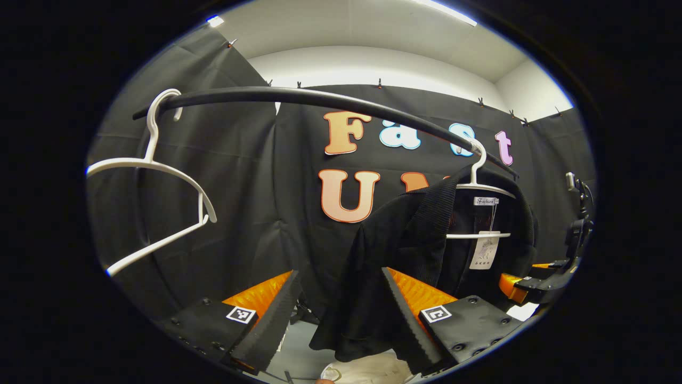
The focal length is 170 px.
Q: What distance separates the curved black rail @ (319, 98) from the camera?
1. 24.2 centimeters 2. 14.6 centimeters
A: 2. 14.6 centimeters
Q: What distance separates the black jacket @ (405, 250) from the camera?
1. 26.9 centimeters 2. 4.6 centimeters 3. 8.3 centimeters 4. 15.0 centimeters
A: 1. 26.9 centimeters
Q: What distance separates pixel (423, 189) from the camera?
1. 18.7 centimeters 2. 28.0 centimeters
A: 2. 28.0 centimeters
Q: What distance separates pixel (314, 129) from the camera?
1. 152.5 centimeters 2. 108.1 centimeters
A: 2. 108.1 centimeters
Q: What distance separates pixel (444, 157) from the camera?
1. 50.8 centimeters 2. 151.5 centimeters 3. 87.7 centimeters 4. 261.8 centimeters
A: 3. 87.7 centimeters
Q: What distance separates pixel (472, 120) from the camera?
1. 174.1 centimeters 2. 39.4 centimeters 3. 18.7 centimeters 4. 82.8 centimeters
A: 4. 82.8 centimeters
